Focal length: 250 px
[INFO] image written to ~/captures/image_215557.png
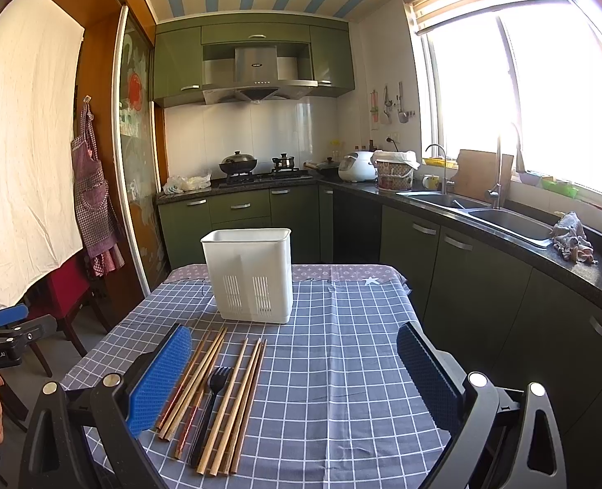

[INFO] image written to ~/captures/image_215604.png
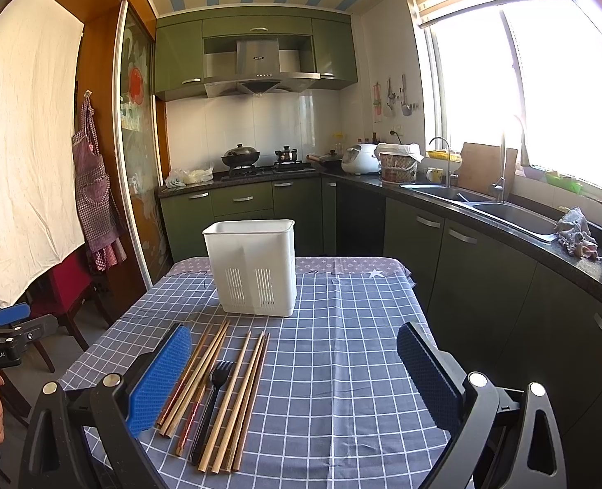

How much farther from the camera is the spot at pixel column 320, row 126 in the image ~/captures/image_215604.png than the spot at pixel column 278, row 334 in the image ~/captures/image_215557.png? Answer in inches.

77.5 in

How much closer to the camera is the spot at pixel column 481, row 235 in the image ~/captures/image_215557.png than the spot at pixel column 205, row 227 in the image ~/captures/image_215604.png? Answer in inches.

48.4 in

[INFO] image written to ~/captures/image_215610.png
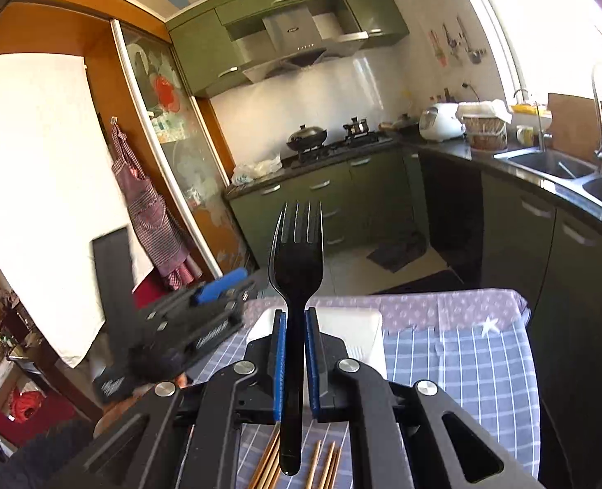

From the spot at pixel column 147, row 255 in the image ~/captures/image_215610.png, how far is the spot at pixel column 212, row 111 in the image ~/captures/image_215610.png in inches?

roughly 56.9 in

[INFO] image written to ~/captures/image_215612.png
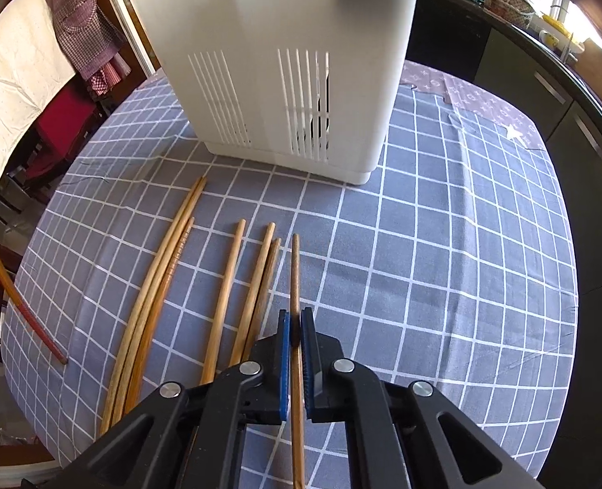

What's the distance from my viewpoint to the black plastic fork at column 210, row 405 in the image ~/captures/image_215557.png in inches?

roughly 10.4 in

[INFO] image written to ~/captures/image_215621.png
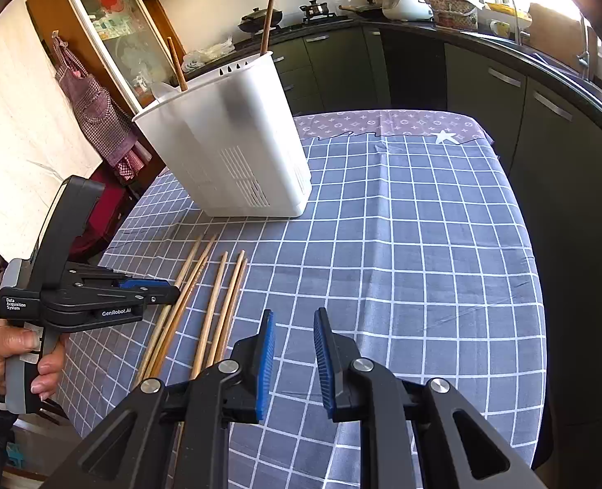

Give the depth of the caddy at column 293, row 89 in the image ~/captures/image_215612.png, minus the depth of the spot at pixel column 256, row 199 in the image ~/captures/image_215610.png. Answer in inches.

-65.1 in

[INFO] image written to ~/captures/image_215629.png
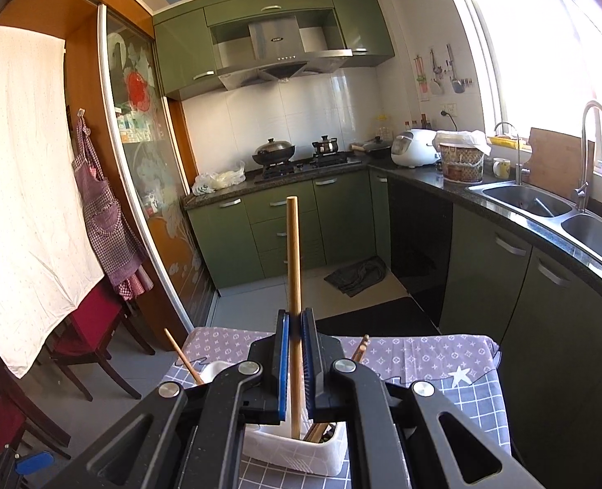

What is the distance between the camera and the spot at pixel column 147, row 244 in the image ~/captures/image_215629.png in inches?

roughly 42.0 in

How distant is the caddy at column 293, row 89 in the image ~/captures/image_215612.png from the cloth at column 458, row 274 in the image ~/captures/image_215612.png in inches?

roughly 5.7 in

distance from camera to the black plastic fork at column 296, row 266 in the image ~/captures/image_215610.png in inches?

roughly 5.4 in

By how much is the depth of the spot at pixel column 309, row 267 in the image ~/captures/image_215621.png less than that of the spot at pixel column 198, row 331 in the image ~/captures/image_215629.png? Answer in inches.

12.0 in

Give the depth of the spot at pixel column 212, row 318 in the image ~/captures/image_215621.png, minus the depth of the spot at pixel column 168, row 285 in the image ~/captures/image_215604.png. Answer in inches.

-13.2 in

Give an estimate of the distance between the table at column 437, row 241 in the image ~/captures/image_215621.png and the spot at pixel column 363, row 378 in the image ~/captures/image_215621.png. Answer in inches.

roughly 6.7 in

